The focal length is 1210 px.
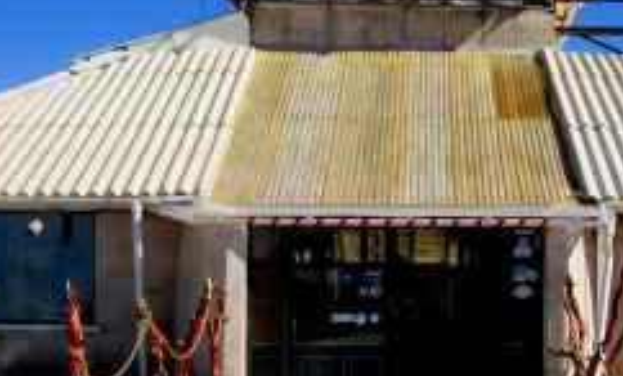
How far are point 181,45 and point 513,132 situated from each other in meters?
9.23

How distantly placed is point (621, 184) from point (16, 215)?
294 inches

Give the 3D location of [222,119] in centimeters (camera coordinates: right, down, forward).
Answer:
(-120, -92, 1680)

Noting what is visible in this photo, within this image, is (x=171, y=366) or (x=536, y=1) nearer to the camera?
(x=171, y=366)

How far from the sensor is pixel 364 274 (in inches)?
567

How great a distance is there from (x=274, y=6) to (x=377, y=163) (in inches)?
232

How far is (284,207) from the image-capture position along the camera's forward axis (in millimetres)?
13558

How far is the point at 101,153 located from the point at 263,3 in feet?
18.0

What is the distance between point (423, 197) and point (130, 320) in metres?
3.93

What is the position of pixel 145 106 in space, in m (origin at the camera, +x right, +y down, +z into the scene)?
(-2.35, -1.14, 17.70)

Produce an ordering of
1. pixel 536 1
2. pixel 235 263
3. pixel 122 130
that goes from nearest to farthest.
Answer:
1. pixel 235 263
2. pixel 122 130
3. pixel 536 1

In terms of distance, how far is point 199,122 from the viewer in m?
16.8

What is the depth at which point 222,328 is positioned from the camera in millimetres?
13658

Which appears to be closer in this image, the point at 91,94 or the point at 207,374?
the point at 207,374

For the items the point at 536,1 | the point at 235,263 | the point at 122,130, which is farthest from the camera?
the point at 536,1

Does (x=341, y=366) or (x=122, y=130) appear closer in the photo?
(x=341, y=366)

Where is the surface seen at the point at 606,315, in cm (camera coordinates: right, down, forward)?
(346, 149, 1397)

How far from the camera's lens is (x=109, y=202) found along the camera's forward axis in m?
14.5

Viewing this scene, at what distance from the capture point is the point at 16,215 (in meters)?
15.4

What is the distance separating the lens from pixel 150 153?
15.8m

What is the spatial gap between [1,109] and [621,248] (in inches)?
353

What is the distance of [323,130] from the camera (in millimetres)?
16617

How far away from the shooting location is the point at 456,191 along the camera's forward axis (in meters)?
14.2
